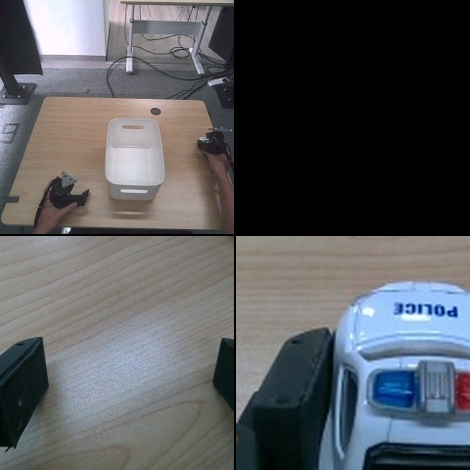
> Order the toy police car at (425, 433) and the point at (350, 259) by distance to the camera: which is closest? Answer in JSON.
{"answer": "toy police car at (425, 433)"}
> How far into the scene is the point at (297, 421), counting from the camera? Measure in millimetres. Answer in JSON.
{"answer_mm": 72}
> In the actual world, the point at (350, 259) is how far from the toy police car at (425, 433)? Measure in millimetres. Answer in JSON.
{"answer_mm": 69}
